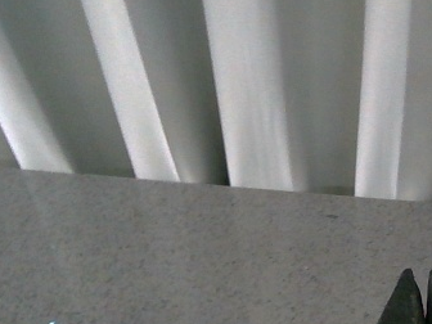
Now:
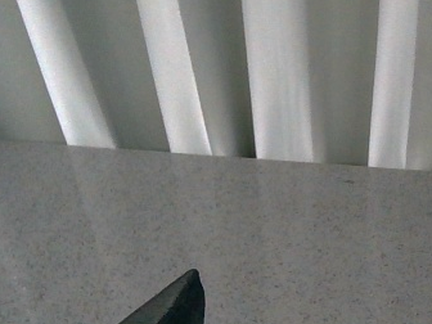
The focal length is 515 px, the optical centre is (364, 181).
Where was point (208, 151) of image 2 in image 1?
[176, 177]
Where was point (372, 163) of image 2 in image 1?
[359, 193]
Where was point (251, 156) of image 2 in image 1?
[223, 183]
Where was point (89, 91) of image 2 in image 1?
[37, 112]
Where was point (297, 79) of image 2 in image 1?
[271, 101]
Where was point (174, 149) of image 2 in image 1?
[138, 175]
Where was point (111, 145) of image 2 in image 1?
[67, 170]
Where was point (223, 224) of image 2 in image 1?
[184, 272]
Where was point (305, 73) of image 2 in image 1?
[279, 96]
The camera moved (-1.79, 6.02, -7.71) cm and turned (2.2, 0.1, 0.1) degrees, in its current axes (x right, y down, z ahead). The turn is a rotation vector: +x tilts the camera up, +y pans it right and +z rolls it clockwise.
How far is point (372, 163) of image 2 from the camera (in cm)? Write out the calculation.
Match in image 1: (359, 193)
Lens distortion: small
With the camera's turn undone = (359, 193) rotated by (-2.2, -0.1, -0.1) degrees = (358, 213)
Disparity in y = 213 − 163 = 50 px
Pixels from centre = 213 − 181 = 32 px
Depth = (focal length × move down − pixels from centre × move ahead) ÷ disparity = (515 × 6.02 − 32 × (-7.71)) ÷ 50 = (3100.3 − (-246.72)) ÷ 50 = 3347.02 ÷ 50 = 66.9 cm
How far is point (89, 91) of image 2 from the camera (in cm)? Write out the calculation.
Match in image 1: (37, 112)
Lens distortion: too large to triangulate
Estimated depth ≈ 65.5 cm
